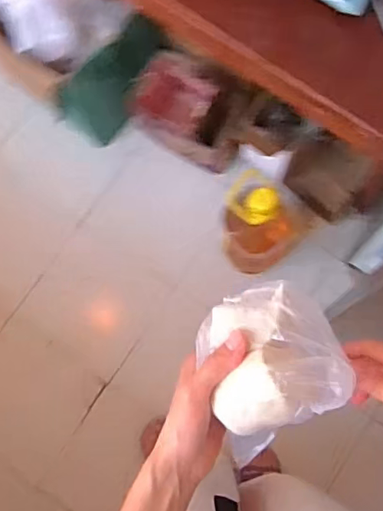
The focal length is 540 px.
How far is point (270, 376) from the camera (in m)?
0.356
